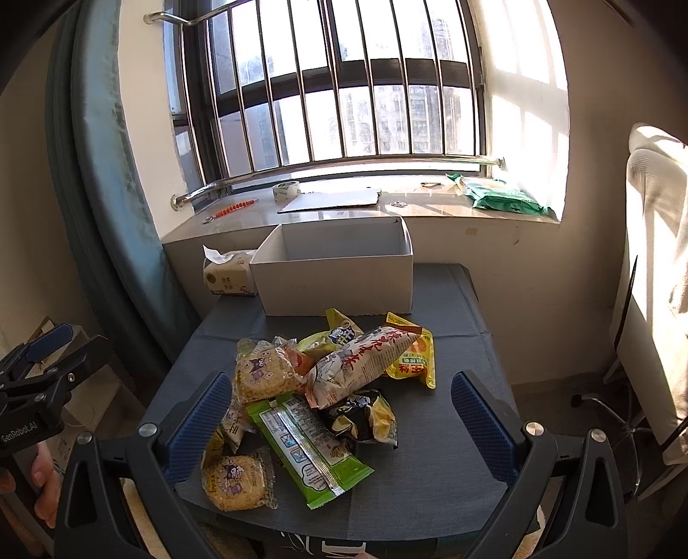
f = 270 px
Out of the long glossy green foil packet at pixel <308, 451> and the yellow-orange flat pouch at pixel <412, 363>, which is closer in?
The long glossy green foil packet, it seems.

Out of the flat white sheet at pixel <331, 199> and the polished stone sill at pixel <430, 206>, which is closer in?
The polished stone sill, it seems.

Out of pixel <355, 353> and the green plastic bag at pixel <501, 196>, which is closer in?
Pixel <355, 353>, it seems.

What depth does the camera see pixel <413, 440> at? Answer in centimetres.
Pixel <413, 440> sits about 27.7 centimetres away.

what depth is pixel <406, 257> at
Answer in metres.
It's 0.406 metres away.

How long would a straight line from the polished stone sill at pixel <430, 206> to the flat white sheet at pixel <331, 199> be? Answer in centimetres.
About 28.4 centimetres, straight-line.

